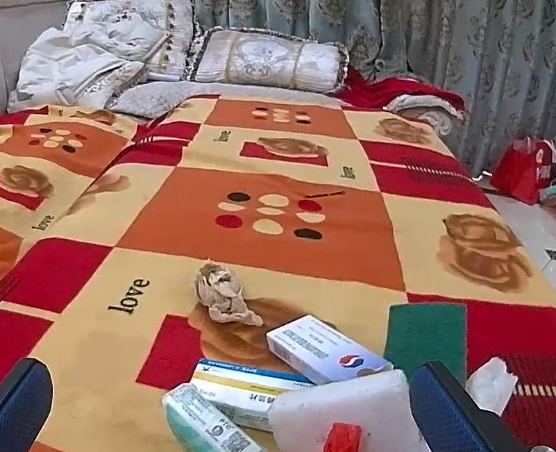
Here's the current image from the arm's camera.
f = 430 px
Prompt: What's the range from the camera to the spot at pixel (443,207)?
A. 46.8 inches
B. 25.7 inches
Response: B

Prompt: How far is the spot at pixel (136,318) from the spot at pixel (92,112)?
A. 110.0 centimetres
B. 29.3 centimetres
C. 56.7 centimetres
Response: A

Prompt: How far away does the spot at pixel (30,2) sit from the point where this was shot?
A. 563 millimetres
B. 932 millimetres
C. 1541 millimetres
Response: C

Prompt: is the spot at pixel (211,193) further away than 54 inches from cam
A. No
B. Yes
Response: A

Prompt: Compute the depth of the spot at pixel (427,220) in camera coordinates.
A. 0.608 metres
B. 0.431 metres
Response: A

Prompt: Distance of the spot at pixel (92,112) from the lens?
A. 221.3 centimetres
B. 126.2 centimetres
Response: B

